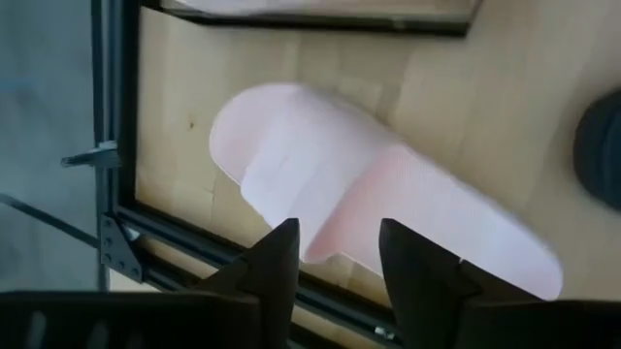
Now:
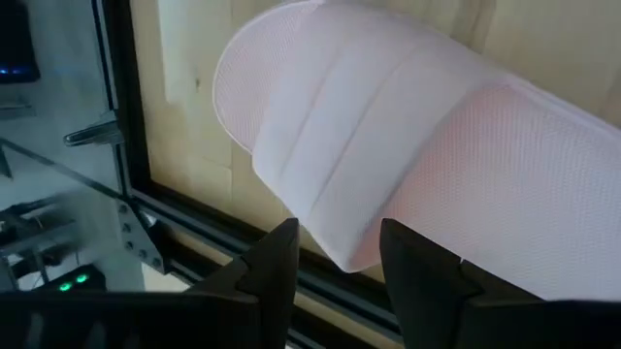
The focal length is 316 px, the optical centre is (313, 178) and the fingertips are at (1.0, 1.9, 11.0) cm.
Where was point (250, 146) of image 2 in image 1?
[239, 179]
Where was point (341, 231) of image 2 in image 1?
[304, 236]
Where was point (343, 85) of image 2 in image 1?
[308, 145]
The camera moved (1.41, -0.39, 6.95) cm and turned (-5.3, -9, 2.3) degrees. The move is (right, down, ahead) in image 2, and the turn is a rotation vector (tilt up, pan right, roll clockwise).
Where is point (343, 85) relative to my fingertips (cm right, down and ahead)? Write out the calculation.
Match in image 1: (308, 145)
Lens distortion: small
With the camera's turn undone = (308, 145) rotated by (5.3, 9, -2.3) degrees = (356, 114)
Disparity in y = 114 - 85 = 29 px
Pixels from centre = 114 - 178 = -64 px
Depth = (focal length * move down - pixels from centre * move ahead) / disparity = (316 * (-0.39) - (-64) * 6.95) / 29 = (-123.24 - (-444.8)) / 29 = 321.56 / 29 = 11.1 cm
Right of the camera = (x - centre x) * depth / focal length = (343 - 313) * 11.1 / 316 = 1.1 cm
Down from the camera = (y - centre y) * depth / focal length = (85 - 178) * 11.1 / 316 = -3.3 cm
Offset = (right, down, depth) - fingertips = (1.1, -3.3, 11.1) - (1.0, 1.9, 11.0) = (0.1, -5.2, 0.1) cm
Would closing now pinch that exact spot? no
